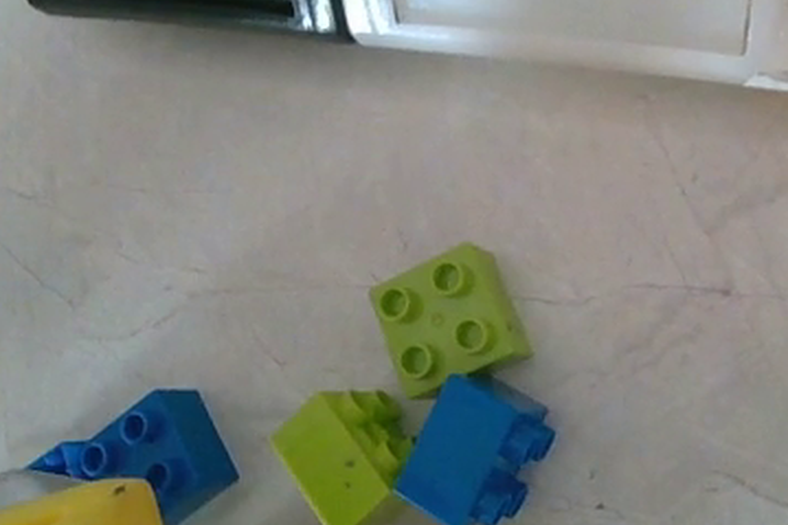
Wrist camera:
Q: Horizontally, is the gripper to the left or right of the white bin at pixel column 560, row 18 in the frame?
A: Left
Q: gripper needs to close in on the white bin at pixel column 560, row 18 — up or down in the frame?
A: Up
